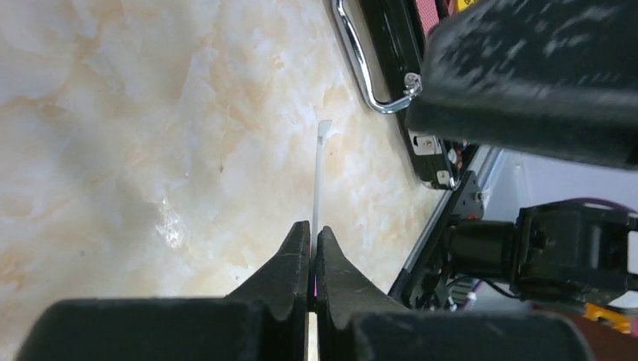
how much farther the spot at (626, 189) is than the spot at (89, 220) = 41.4 centimeters
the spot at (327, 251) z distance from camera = 11.1 centimeters
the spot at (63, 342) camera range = 3.1 centimeters
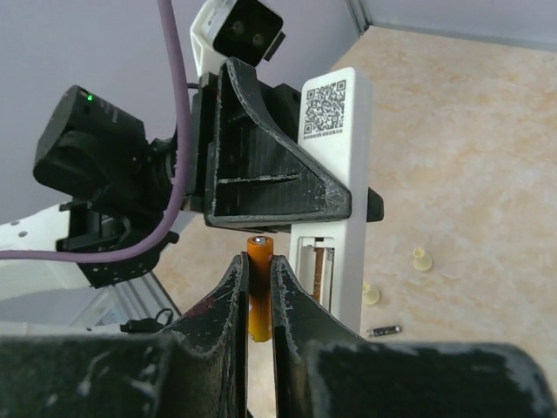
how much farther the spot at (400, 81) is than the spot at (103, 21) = 13.6 centimeters
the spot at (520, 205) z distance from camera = 48.8 centimeters
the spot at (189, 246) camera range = 72.7 centimeters
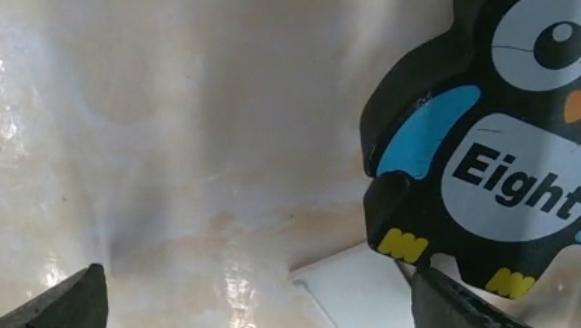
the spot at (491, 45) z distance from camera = 9.9 centimeters
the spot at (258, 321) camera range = 16.0 centimeters
